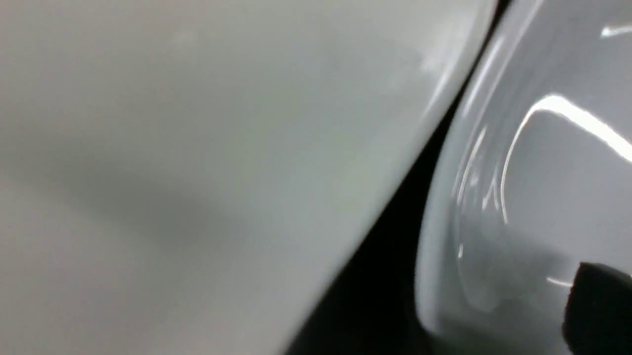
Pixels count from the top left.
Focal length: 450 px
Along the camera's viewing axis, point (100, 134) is 10 centimeters out.
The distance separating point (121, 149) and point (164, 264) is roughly 3 centimeters.
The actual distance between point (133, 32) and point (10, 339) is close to 7 centimeters.
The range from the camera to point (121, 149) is 10 centimeters.
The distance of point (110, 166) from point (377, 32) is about 7 centimeters.
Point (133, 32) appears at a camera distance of 9 centimeters.
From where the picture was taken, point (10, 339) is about 10 centimeters away.
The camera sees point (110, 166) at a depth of 10 centimeters.
